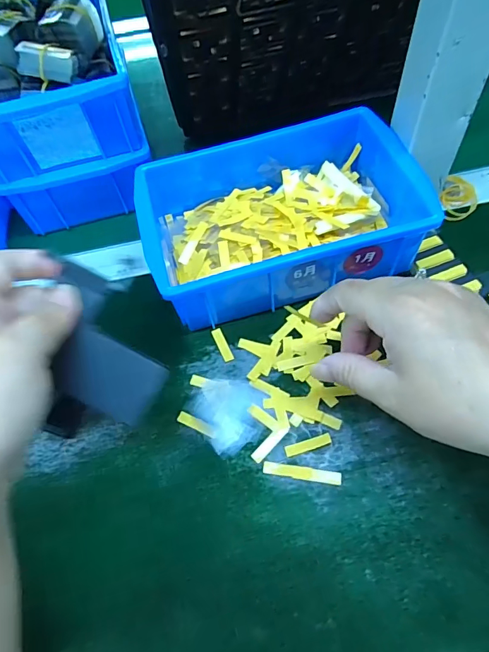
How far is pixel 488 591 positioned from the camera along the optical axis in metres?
0.22

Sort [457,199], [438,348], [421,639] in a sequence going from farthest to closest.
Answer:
[457,199] > [421,639] > [438,348]

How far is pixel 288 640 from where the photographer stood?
0.713ft

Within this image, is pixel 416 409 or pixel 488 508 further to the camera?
pixel 488 508

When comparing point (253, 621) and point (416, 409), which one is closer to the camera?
point (416, 409)

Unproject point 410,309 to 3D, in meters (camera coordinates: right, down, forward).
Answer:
(0.076, -0.008, 0.191)

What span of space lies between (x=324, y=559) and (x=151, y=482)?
11.3 cm

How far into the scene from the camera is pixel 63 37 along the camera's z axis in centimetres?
33.5

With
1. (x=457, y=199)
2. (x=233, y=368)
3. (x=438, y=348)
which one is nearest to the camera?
(x=438, y=348)

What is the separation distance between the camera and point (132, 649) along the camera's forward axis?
0.22 metres

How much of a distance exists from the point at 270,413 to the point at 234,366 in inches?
1.78

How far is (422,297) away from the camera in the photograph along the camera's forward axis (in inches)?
7.54

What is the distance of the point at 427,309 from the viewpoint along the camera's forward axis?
189 mm

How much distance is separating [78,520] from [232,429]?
108 millimetres

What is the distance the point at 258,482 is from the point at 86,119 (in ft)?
0.96

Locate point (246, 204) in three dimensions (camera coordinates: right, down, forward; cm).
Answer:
(0.1, -10.1, 34.7)

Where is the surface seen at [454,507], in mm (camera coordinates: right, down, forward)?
(123, 106, 245)

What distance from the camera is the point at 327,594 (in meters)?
0.23

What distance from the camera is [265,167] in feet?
1.18

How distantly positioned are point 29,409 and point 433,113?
30.0 cm

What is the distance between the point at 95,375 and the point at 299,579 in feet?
0.52

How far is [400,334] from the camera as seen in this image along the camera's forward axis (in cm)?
19.1

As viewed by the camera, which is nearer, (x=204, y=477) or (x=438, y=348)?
(x=438, y=348)
